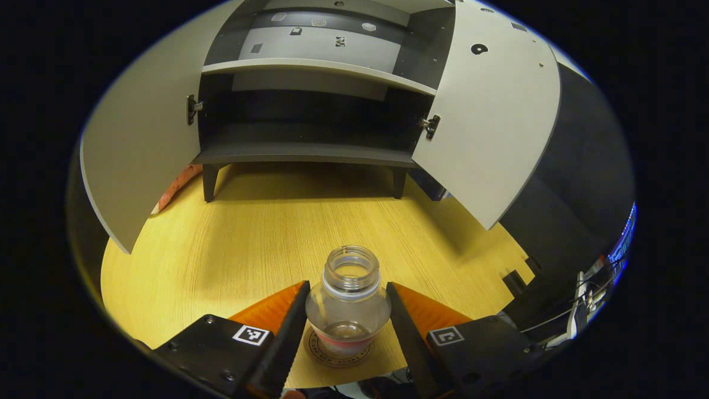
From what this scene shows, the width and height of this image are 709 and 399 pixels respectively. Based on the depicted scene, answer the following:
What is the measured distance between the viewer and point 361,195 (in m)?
0.455

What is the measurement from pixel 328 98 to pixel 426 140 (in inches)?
13.90

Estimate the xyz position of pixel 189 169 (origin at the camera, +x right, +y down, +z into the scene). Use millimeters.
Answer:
(-398, -88, 329)

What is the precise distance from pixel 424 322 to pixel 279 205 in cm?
35.1

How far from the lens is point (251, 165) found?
1.544ft

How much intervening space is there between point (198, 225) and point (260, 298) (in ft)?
0.675

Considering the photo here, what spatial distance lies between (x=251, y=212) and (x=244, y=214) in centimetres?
1.6

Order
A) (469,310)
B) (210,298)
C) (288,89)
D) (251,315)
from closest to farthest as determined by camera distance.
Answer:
(251,315) → (210,298) → (469,310) → (288,89)

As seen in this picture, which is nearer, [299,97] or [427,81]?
[427,81]

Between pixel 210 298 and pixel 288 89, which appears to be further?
pixel 288 89

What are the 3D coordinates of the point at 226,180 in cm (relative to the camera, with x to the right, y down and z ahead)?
(-31.6, -5.6, 39.6)

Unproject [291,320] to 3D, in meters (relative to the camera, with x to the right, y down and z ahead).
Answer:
(-0.037, 0.080, 0.086)

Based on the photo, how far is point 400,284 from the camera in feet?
0.895

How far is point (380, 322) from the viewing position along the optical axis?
10.1 centimetres

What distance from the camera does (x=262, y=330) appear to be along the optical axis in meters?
0.064

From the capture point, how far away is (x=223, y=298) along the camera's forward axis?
0.184 m

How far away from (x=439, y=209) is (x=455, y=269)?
0.209 metres

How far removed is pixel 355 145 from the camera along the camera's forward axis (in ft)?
1.315

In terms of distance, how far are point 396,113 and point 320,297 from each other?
542 mm

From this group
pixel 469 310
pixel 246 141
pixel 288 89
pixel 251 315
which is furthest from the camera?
pixel 288 89

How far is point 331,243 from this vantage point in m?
0.318

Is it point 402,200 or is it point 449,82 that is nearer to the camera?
point 449,82

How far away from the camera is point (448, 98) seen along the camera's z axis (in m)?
0.286
